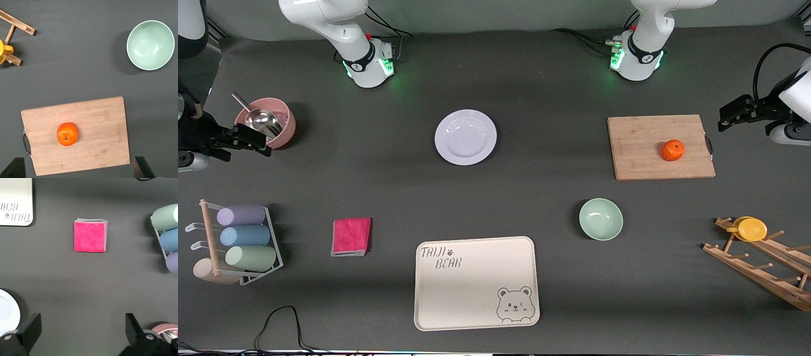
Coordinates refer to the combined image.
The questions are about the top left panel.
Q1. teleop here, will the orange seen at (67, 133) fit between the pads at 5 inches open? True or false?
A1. True

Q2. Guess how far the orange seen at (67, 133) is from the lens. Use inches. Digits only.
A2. 21.9

